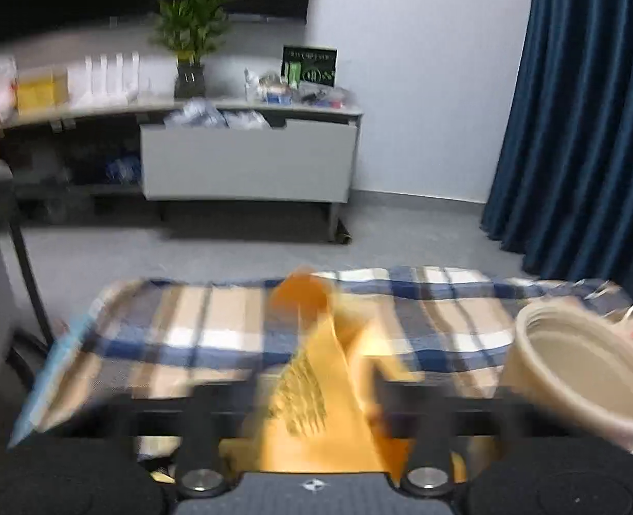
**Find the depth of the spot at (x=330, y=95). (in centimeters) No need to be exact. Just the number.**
118

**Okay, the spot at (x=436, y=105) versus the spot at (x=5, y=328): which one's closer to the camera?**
spot at (x=5, y=328)

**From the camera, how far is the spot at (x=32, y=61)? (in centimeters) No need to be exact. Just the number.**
107

